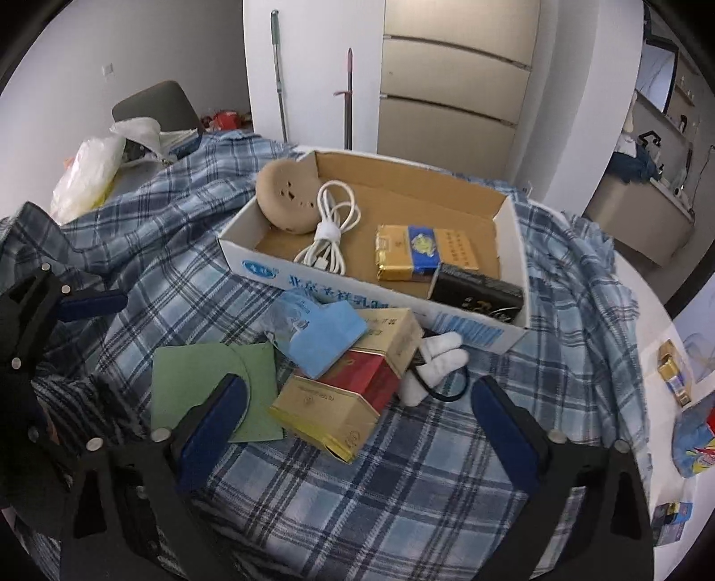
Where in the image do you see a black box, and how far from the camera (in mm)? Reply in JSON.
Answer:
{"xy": [478, 291], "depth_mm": 166}

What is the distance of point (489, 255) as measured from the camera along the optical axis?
25.5 cm

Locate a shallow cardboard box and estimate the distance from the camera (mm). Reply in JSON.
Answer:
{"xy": [510, 232], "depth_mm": 234}

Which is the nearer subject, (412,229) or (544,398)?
(544,398)

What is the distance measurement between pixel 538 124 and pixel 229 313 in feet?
5.236

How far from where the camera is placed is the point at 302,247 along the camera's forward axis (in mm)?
247

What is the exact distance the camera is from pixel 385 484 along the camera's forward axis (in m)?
0.135

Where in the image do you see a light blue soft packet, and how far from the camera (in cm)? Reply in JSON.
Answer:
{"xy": [313, 331], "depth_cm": 13.5}

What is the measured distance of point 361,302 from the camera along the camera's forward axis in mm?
192

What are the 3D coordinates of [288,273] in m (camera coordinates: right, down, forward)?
(-0.048, -0.018, 0.192)

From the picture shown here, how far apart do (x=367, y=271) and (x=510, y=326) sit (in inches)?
4.88

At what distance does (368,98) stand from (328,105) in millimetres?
240

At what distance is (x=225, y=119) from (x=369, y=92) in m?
1.850

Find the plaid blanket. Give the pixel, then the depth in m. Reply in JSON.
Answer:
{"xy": [358, 491], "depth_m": 0.132}

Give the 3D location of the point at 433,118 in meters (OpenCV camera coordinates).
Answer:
(0.279, -0.657, 0.817)

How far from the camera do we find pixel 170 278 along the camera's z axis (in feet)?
0.739

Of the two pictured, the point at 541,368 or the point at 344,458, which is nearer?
the point at 344,458

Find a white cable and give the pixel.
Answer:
(331, 227)

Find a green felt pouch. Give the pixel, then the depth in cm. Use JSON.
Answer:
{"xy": [201, 379], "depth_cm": 15.9}

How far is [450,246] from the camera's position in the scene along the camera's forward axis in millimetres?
229

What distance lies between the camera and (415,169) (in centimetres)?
28.0

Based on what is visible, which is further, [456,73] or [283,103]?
[283,103]

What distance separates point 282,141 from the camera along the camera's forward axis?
5.020 ft
